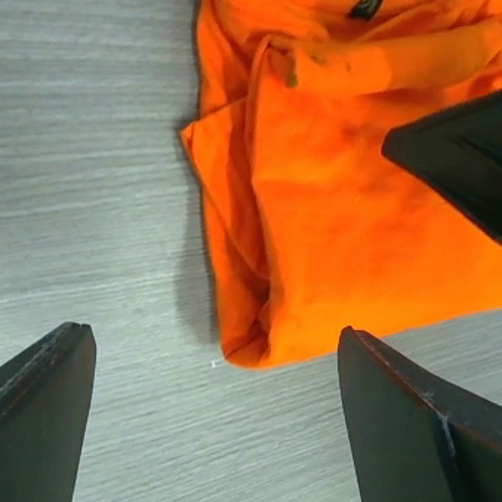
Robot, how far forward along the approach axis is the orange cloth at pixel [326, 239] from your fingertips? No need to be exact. 0.10 m
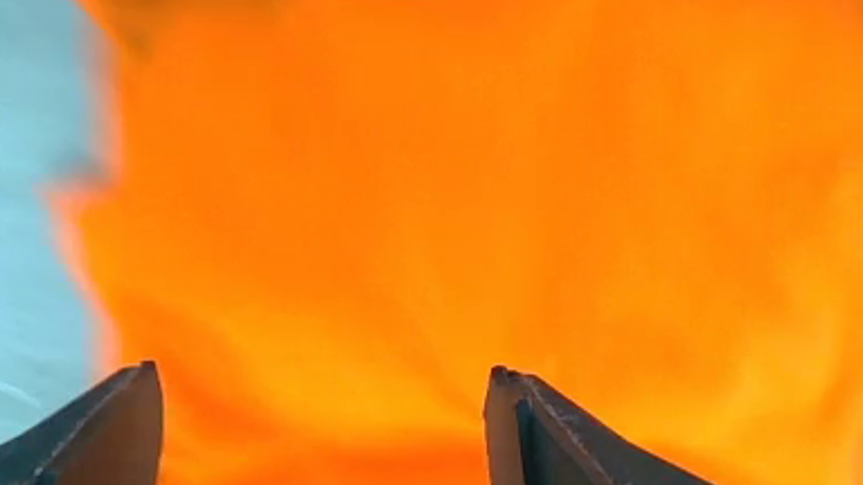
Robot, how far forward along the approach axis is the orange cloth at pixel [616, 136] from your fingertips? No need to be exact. 0.09 m
